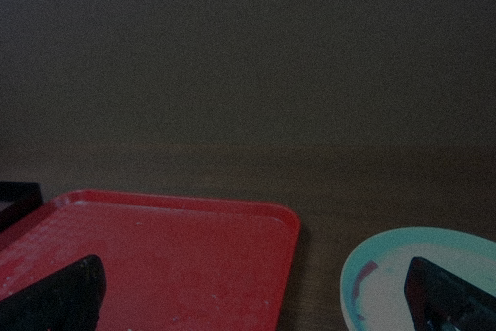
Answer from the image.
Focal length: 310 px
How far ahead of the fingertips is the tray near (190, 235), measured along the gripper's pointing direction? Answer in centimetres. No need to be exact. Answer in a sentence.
Ignoring sideways offset, the tray near (190, 235) is ahead of the fingertips along the gripper's axis by 25 cm.
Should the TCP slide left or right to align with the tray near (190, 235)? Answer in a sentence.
To center on the tray near (190, 235), the arm must translate left.
